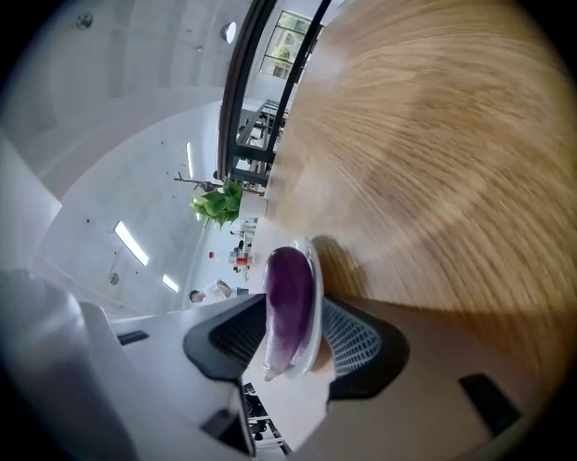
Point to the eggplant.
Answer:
(288,288)

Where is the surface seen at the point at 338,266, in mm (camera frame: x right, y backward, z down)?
(41, -109, 29)

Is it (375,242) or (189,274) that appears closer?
(375,242)

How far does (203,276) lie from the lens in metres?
5.30

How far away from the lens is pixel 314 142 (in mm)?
181

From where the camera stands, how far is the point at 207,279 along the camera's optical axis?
530.7 centimetres

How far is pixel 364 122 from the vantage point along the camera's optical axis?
3.55 inches

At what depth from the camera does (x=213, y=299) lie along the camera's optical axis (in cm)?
224.6

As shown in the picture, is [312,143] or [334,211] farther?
[312,143]

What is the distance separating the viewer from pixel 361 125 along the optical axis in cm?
9.3

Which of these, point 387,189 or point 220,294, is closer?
point 387,189

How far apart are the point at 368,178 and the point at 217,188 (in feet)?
5.19

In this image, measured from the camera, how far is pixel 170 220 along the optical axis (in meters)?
4.10

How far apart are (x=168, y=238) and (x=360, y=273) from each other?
5.89 m

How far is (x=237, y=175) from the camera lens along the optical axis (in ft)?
2.16

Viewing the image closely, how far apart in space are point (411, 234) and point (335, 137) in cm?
12.7

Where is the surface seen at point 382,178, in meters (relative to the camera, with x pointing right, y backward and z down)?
(0.059, -0.076, -0.033)
